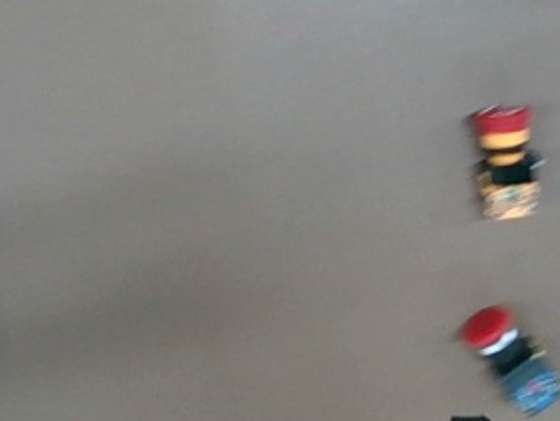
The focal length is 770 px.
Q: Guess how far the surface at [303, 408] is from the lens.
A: roughly 0.610 meters
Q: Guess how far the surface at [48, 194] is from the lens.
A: roughly 0.576 meters
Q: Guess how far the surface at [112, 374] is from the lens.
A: roughly 0.605 meters
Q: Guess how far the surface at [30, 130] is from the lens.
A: roughly 0.566 meters
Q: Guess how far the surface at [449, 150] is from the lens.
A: roughly 0.568 meters
